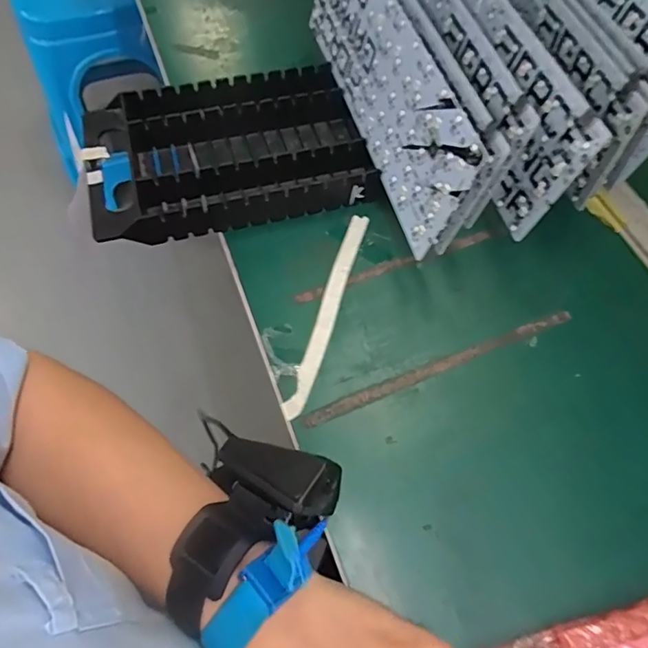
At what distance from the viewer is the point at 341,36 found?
1.332ft

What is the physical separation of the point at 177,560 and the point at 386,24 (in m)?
0.358

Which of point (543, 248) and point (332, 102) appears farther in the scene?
point (332, 102)

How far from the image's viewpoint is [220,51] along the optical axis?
18.86 inches

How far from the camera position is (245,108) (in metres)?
0.405

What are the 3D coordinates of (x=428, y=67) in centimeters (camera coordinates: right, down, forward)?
(6.5, -15.8, 30.4)

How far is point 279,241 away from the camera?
38.0cm

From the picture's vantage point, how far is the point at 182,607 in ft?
0.764

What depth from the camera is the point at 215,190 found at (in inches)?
15.18

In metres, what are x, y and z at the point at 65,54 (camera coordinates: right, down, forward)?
(-0.542, -0.565, 1.035)

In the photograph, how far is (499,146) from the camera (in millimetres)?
276

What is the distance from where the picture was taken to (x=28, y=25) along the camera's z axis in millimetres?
1003

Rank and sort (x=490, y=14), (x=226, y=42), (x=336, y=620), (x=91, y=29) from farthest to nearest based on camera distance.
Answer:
(x=91, y=29) > (x=226, y=42) > (x=490, y=14) > (x=336, y=620)

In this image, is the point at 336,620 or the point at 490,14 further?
the point at 490,14

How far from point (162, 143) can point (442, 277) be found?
0.835 ft

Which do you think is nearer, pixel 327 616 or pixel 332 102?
pixel 327 616

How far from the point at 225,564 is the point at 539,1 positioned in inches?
16.33

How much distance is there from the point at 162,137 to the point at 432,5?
23.0 cm

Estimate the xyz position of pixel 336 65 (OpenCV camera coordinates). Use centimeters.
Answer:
(1.1, -22.0, 41.9)

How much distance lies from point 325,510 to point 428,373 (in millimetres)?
120

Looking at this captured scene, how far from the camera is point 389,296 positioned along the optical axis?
14.48 inches

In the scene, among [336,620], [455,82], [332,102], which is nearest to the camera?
[336,620]

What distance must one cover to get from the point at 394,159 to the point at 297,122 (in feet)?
0.390
